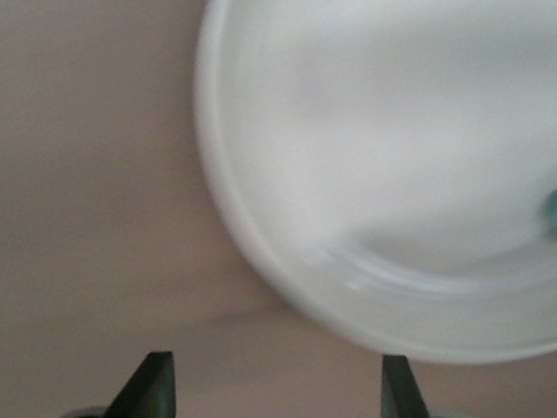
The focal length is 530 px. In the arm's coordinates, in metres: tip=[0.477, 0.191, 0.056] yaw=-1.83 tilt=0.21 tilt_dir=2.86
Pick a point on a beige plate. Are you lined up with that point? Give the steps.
Beige plate: pixel (235, 167)
Where the gripper would land: (289, 283)
Offset right in the picture ≈ -0.015 m
Offset up in the picture ≈ 0.058 m
Picture right, in the arm's axes = (cos(yaw), sin(yaw)) = (cos(-1.83), sin(-1.83)) = (-0.256, -0.967)
Picture up, in the arm's axes = (-sin(yaw), cos(yaw)) = (0.967, -0.256)
Move = offset right * picture right + offset up * picture up = -0.015 * (-0.256, -0.967) + 0.058 * (0.967, -0.256) = (0.060, 0.000) m
Target = tip + move = (0.477, 0.191) + (0.060, 0.000) = (0.537, 0.191) m
Length of the move = sqrt(0.060^2 + 0.000^2) = 0.060 m
Lined up (within 0.02 m)? 0.060 >= 0.02, so no
